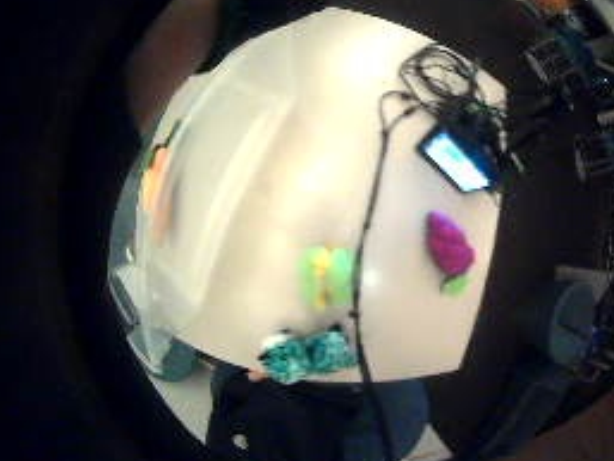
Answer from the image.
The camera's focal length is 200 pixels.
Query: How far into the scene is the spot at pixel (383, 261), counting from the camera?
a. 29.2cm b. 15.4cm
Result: a
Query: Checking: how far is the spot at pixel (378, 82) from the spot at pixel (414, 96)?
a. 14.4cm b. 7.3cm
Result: b
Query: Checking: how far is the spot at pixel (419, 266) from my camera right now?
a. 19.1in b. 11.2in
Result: b
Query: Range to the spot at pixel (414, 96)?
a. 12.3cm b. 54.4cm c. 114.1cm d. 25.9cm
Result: d
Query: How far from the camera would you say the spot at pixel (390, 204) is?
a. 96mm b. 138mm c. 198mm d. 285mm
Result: d
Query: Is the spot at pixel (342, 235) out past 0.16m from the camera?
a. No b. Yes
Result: b
